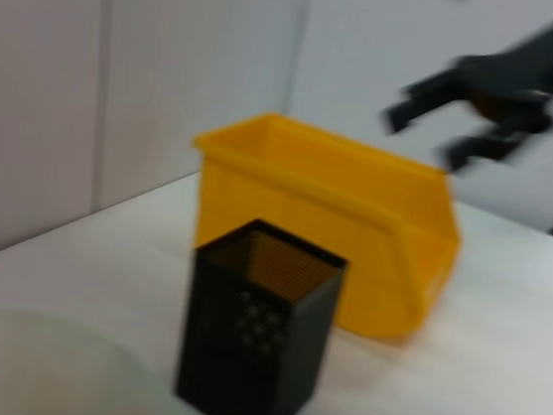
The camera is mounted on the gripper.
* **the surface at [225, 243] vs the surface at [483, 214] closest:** surface at [225, 243]
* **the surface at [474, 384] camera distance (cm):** 48
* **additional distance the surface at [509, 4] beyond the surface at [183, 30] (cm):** 14
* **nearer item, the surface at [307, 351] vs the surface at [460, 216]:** surface at [307, 351]
